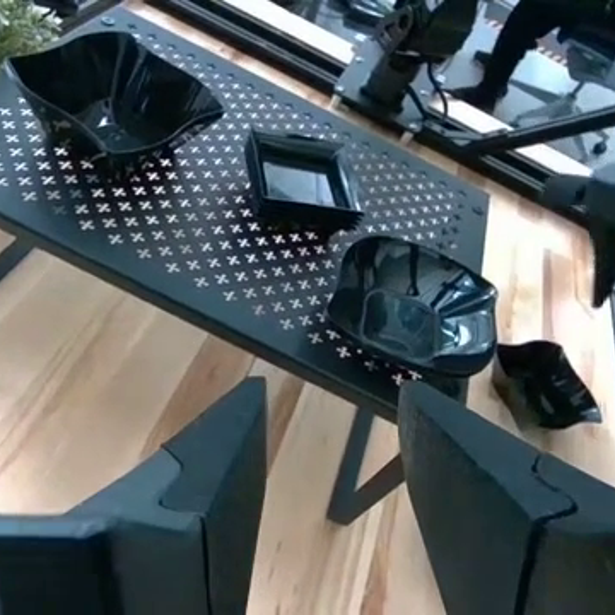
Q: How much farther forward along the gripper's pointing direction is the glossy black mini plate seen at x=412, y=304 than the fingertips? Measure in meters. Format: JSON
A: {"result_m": 0.19}
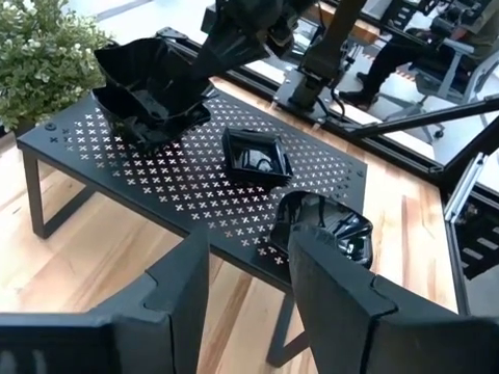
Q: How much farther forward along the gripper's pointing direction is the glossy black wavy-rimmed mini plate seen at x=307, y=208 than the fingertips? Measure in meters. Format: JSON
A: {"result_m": 0.18}
